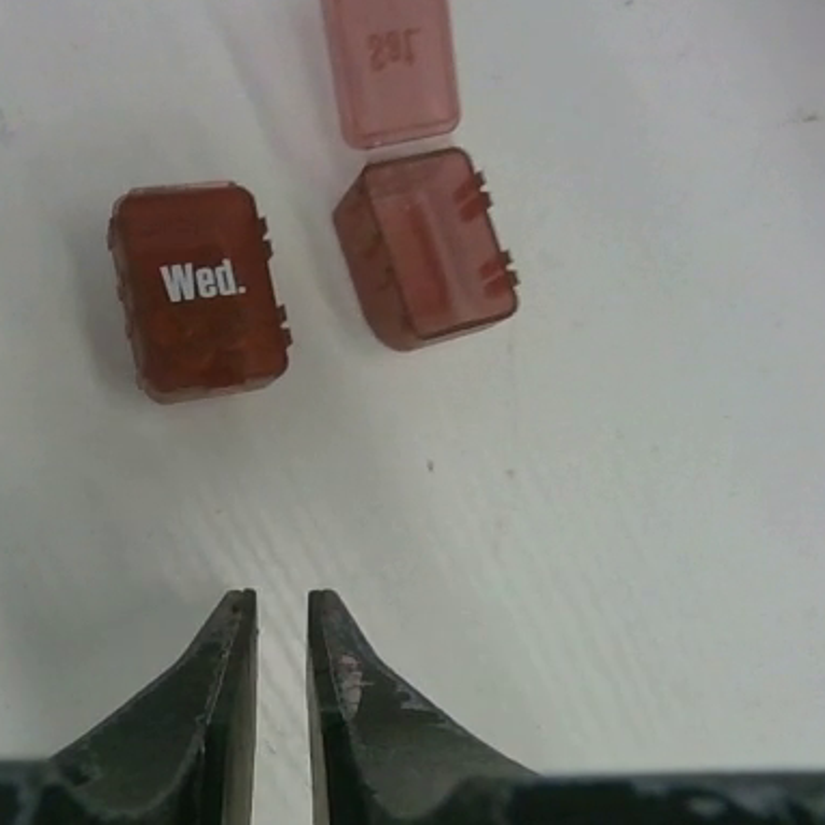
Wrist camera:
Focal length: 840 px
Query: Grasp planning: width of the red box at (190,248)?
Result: ~2.8 cm
